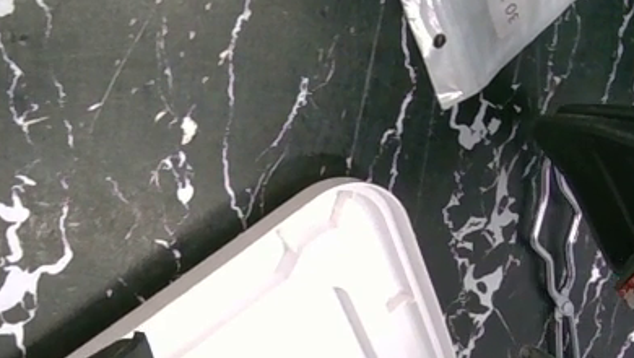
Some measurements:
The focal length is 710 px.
| true distance the spot at (x=439, y=321) to the spot at (x=311, y=111) (millimeters) | 114 |
| depth separation the spot at (x=452, y=80) to the spot at (x=529, y=207) (millimeters) | 55 |
| distance camera to the spot at (x=270, y=267) (millimeters) | 264 |
| far object the spot at (x=163, y=15) vs the spot at (x=311, y=111) | spot at (x=311, y=111) |
| sensor-to-spot at (x=439, y=321) distance (millimeters) | 311 |
| distance camera to the spot at (x=603, y=196) (millimeters) | 292 |
